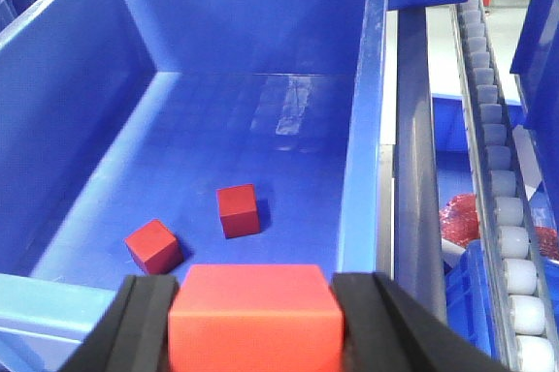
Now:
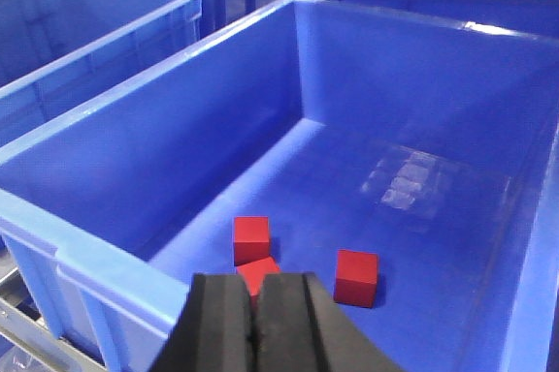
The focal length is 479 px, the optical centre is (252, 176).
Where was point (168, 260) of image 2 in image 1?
[58, 255]
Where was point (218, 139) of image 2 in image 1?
[72, 120]
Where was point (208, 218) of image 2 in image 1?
[87, 201]
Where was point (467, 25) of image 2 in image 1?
out of view
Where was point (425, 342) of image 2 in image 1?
[312, 245]
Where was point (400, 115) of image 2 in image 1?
[245, 44]
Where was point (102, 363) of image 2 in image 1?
out of view
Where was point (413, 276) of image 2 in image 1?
[291, 191]
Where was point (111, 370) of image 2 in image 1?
out of view
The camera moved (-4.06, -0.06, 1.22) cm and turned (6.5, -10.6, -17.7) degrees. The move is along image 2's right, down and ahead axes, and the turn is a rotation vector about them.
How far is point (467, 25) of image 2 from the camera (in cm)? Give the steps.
Same point in image 1: out of view, so can't triangulate
Estimated depth ≈ 52.2 cm
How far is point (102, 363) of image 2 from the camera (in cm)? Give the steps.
Same point in image 1: out of view, so can't triangulate
Estimated depth ≈ 38.1 cm
